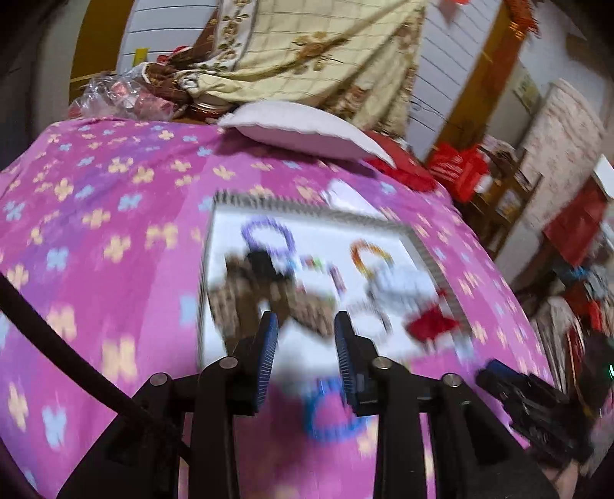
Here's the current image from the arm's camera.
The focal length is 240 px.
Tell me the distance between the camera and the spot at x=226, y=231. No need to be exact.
Roughly 281 mm
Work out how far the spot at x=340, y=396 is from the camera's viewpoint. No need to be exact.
Roughly 186 mm
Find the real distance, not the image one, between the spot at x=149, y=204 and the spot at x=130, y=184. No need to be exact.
Roughly 69 mm
